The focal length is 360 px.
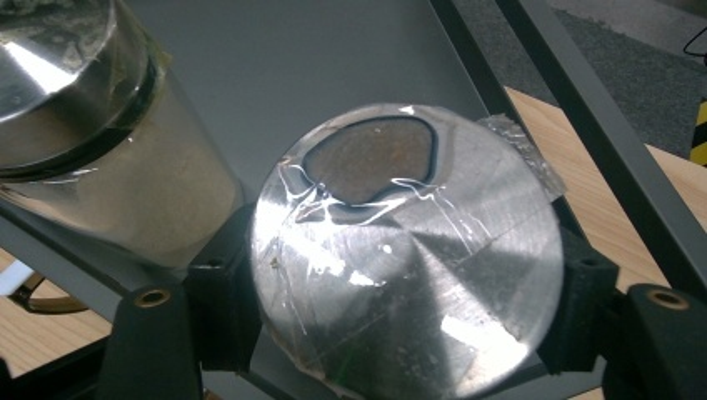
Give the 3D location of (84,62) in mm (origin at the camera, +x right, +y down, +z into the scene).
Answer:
(-66, -34, 88)

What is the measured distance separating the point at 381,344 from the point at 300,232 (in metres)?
0.025

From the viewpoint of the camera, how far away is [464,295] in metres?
0.066

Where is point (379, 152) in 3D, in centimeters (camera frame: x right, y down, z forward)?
(0.6, -1.0, 7.6)

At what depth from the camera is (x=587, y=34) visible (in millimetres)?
1322

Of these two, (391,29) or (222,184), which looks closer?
(222,184)

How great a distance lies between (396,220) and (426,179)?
0.011m

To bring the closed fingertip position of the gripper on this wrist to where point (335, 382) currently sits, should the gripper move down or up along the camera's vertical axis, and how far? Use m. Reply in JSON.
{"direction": "down", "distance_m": 0.027}

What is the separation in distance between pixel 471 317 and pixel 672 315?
0.033 m

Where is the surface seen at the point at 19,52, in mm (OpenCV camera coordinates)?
(-82, -36, 88)

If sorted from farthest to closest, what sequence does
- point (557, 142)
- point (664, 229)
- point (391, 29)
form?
point (557, 142)
point (391, 29)
point (664, 229)

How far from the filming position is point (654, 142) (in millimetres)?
1158

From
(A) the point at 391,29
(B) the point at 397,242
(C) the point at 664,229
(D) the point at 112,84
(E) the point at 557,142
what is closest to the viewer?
(B) the point at 397,242

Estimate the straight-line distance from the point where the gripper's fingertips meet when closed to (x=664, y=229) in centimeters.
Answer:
11.0

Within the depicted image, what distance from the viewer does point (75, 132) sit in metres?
0.093

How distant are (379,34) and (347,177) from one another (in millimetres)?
199

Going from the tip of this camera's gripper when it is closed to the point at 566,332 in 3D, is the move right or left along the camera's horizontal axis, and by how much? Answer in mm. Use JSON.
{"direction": "right", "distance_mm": 34}

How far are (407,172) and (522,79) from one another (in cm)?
142.9

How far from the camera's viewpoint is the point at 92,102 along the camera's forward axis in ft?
0.303

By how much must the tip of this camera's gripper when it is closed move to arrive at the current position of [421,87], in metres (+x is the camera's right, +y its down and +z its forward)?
(0.033, -0.076, 0.111)

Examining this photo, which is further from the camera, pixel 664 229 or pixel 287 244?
pixel 664 229

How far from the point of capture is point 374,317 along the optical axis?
0.066m

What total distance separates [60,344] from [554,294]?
1.134 ft

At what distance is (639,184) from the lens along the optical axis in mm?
142

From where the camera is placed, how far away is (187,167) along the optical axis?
0.136 m

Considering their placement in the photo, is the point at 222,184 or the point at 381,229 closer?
the point at 381,229

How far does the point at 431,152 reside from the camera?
7.5 centimetres
